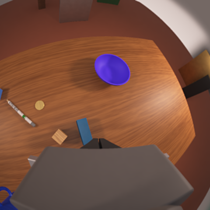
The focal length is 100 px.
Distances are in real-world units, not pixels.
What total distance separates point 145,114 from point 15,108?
1.223ft

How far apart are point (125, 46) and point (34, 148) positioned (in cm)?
46.5

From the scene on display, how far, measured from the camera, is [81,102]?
25.3cm

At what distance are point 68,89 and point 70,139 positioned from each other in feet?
0.414

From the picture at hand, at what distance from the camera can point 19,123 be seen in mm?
186

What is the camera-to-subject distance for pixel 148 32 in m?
1.732

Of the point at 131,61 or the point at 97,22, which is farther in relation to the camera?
the point at 97,22

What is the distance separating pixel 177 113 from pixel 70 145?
42.7cm

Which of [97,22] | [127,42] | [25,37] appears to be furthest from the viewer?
[97,22]

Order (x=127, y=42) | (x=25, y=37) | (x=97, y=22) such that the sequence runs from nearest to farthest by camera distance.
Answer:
(x=127, y=42) → (x=25, y=37) → (x=97, y=22)

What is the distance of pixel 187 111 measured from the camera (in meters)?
0.410

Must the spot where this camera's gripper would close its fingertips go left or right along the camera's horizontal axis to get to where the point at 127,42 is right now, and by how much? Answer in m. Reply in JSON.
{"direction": "right", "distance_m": 0.114}

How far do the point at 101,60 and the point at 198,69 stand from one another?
81.40 inches

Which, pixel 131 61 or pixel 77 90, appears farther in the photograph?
pixel 131 61

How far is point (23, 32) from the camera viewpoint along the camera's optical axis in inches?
33.76

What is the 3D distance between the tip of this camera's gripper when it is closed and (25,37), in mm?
1574

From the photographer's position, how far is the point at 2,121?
16.7cm

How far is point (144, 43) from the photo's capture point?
0.431 meters

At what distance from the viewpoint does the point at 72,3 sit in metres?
0.833

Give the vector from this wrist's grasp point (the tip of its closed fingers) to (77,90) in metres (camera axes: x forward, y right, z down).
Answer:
(0.143, -0.065, -0.082)

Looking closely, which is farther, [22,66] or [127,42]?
[127,42]

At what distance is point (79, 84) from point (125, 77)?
5.38 inches

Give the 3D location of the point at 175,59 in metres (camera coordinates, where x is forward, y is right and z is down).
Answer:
(1.791, 1.630, -0.997)

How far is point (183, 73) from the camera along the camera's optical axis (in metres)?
1.588

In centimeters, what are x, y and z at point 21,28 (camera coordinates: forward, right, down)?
(86.2, -122.9, -120.6)

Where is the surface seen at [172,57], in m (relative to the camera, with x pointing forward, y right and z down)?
(1.760, 1.530, -1.010)
